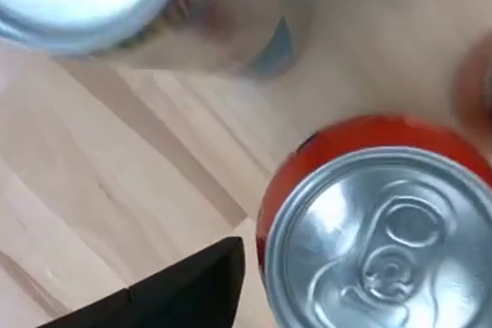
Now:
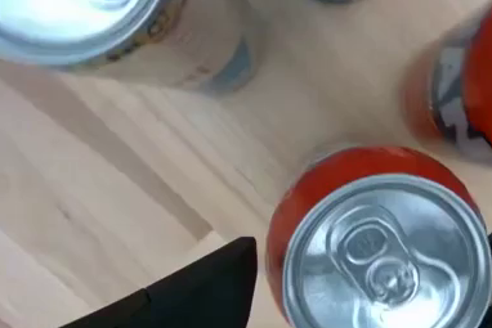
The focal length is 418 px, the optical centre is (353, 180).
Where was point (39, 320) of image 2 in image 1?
[76, 291]
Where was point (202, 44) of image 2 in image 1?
[235, 29]
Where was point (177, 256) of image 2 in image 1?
[211, 241]
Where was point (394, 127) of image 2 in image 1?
[444, 122]
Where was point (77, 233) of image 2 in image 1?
[116, 211]
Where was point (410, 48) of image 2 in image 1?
[467, 34]
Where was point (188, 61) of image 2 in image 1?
[219, 47]
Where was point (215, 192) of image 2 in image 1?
[252, 178]
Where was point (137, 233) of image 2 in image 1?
[173, 215]
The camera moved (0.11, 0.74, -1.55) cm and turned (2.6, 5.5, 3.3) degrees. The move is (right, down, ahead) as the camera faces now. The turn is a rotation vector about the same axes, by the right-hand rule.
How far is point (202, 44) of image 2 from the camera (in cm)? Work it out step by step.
In image 1: (235, 29)
Lens distortion: small
With the camera's turn undone = (235, 29) rotated by (-2.6, -5.5, -3.3) degrees = (184, 54)
Shift in x = 184 − 202 = -18 px
Pixels from centre = 184 − 353 = -169 px
Depth = (focal length × move right − pixels from centre × move ahead) / shift = (418 × 0.11 − (-169) × (-1.55)) / (-18) = (45.98 − 261.95) / (-18) = -215.97 / (-18) = 12.0 cm
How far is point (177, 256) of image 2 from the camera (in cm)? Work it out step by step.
In image 1: (211, 241)
Lens distortion: small
With the camera's turn undone = (211, 241) rotated by (-2.6, -5.5, -3.3) degrees = (168, 273)
Shift in y = 273 − 256 = 17 px
Pixels from centre = 273 − 180 = 93 px
Depth = (focal length × move down − pixels from centre × move ahead) / shift = (418 × 0.74 − 93 × (-1.55)) / 17 = (309.32 − (-144.15)) / 17 = 453.47 / 17 = 26.7 cm
